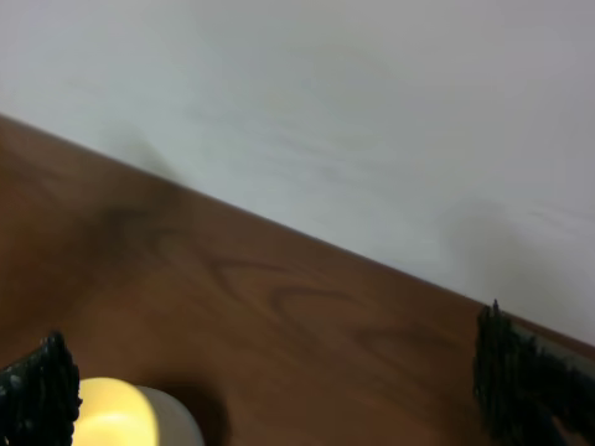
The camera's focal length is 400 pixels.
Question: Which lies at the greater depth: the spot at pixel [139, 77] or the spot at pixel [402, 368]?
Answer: spot at pixel [139, 77]

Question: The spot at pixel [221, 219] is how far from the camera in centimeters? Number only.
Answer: 58.4

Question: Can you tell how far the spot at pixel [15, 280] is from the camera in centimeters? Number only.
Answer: 51.0

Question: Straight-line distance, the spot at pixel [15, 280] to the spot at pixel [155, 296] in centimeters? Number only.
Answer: 20.5

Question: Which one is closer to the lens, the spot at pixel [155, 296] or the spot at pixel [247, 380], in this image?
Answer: spot at pixel [247, 380]

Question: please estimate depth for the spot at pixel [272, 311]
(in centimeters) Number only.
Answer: 47.5

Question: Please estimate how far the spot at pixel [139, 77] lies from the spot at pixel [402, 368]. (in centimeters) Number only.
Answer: 47.8

